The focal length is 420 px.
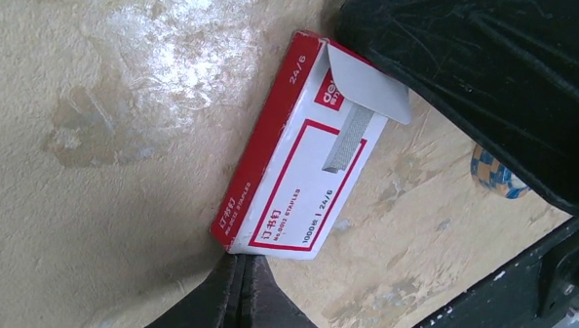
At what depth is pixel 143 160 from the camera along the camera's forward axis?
115mm

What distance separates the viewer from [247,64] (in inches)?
4.71

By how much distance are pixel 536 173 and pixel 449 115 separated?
2.5 centimetres

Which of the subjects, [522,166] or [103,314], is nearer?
[522,166]

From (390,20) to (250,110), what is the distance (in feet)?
0.150

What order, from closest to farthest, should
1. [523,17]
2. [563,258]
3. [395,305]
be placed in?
[523,17] → [395,305] → [563,258]

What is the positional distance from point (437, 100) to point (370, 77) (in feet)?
0.066

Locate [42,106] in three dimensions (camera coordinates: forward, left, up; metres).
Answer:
(0.096, 0.058, 0.013)

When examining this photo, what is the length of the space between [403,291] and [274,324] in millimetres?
158

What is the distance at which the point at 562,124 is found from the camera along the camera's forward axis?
9.8 cm

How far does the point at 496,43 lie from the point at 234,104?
6.8cm

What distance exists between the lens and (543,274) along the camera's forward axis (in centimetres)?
29.6

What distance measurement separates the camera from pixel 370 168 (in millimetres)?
166

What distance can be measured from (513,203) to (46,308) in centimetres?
23.4

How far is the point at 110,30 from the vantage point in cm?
9.8

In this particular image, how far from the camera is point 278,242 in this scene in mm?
138

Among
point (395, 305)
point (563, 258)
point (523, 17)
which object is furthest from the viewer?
point (563, 258)

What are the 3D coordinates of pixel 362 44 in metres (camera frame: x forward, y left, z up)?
(0.119, -0.020, 0.033)

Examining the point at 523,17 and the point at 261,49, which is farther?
the point at 261,49

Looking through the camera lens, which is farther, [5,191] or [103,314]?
[103,314]

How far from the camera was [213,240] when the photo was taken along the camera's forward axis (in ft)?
0.459

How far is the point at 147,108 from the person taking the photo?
0.110 metres

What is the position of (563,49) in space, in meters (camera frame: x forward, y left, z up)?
(0.092, -0.058, 0.024)
